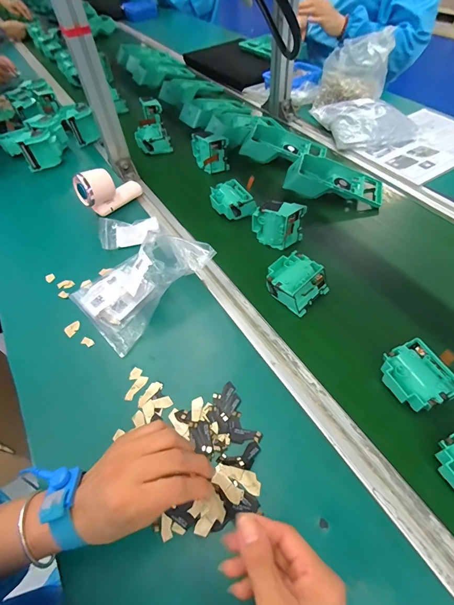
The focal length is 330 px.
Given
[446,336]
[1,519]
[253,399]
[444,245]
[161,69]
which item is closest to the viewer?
[1,519]

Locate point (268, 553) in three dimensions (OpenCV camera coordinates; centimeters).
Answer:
(2.9, 17.5, 22.8)

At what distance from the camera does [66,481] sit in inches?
10.90

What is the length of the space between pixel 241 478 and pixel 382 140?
0.75 metres

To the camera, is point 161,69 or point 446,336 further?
point 161,69

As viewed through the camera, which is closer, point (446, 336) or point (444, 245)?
point (446, 336)

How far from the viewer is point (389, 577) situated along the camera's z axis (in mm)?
300

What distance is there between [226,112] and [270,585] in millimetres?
926

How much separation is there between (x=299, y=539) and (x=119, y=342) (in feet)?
1.08

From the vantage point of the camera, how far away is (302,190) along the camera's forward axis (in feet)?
2.11

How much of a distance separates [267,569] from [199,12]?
87.85 inches

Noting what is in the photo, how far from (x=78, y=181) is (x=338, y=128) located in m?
0.59

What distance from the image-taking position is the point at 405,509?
0.33 metres

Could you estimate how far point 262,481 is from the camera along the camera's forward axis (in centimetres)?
35.5

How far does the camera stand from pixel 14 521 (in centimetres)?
27.7

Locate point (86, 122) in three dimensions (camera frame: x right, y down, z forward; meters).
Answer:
(-0.352, -0.450, 0.819)

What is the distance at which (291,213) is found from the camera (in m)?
0.52

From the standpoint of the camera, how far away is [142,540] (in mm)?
335

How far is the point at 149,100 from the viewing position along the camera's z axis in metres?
0.82

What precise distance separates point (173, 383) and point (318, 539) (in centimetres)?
23.1

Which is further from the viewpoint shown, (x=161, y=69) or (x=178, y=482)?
(x=161, y=69)

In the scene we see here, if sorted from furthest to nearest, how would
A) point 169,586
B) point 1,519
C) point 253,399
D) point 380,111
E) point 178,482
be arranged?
point 380,111 → point 253,399 → point 169,586 → point 1,519 → point 178,482

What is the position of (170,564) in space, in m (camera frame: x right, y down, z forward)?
(-0.056, 0.259, 0.323)
